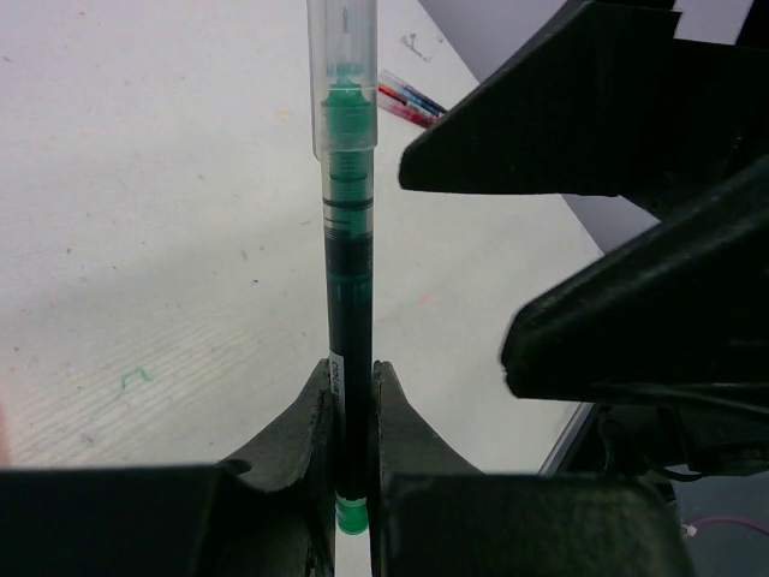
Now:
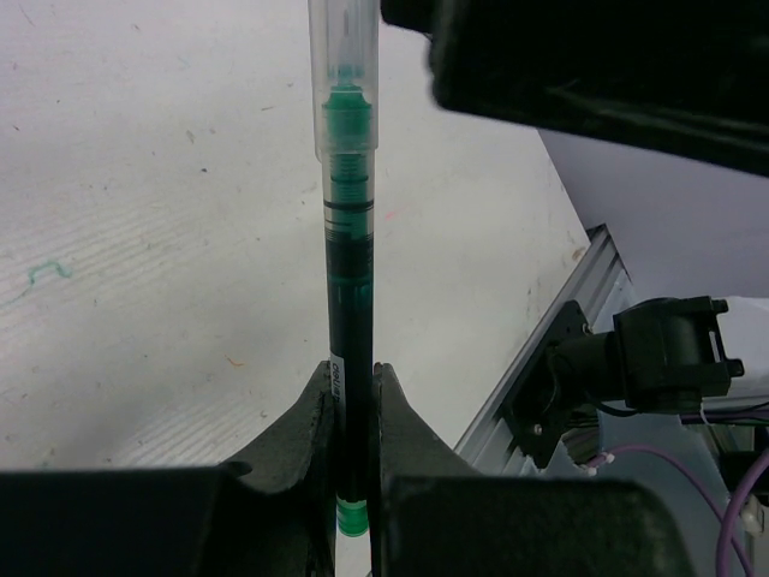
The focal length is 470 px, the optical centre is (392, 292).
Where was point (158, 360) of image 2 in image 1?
[221, 446]
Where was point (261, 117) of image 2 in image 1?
[302, 230]
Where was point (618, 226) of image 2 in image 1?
hidden
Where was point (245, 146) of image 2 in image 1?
[289, 256]
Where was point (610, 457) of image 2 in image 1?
[692, 529]
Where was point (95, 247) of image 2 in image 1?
[170, 354]
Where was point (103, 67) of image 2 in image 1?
[176, 212]
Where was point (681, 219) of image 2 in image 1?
hidden
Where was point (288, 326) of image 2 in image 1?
hidden
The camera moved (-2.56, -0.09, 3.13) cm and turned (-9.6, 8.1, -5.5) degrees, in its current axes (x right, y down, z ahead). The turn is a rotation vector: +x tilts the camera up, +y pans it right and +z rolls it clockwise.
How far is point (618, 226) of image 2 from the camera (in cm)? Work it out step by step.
In image 1: hidden, so can't triangulate
Estimated depth ≈ 65.4 cm
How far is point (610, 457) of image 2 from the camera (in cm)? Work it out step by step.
In image 1: (692, 529)
Lens distortion: small
With the camera's turn undone = (692, 529) rotated by (9.6, -8.1, 5.5) degrees = (573, 445)
Shift in x = 573 − 610 = -37 px
Pixels from centre = 573 − 392 = 181 px
Depth = (focal length × move right − pixels from centre × move ahead) / shift = (470 × (-2.56) − 181 × 3.13) / (-37) = (-1203.2 − 566.53) / (-37) = -1769.73 / (-37) = 47.8 cm
